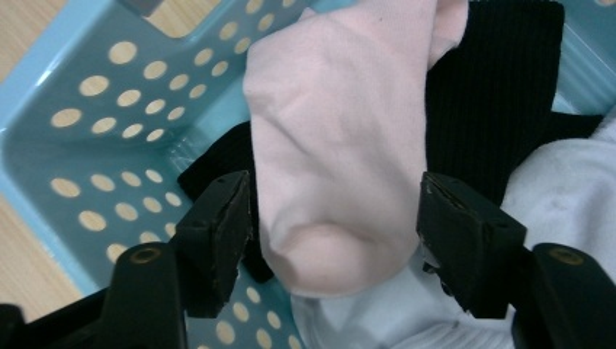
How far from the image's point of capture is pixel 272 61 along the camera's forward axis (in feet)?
0.442

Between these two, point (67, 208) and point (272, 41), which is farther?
point (272, 41)

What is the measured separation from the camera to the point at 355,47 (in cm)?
12.2

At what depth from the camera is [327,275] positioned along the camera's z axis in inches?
5.36

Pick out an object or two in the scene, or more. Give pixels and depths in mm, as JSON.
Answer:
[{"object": "black ribbed cloth", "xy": [500, 109], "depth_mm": 127}, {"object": "white cloth", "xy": [574, 191], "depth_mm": 119}, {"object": "sock", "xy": [342, 175], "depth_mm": 132}]

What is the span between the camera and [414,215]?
118 mm

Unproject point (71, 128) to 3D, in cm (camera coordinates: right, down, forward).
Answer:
(-8.3, -1.6, 11.1)

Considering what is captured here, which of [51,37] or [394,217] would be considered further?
[394,217]

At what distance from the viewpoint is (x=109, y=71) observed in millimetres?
104

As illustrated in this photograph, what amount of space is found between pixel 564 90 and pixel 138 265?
18.1cm

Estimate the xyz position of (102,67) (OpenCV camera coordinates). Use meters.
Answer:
(-0.066, -0.034, 0.101)

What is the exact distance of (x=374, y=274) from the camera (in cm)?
13.1

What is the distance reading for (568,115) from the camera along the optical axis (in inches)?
5.39

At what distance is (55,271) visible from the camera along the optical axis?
0.621 ft

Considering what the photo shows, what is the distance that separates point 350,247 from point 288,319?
2.19 inches

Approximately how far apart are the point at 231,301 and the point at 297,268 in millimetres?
31

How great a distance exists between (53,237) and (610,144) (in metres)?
0.198
